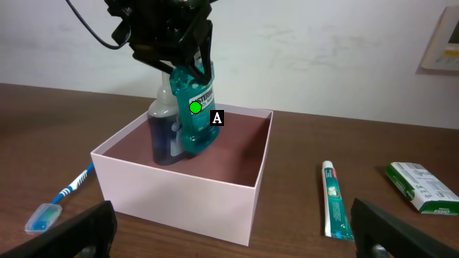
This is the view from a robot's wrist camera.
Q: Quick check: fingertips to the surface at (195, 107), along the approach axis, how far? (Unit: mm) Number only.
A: 241
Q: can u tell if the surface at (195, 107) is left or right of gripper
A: left
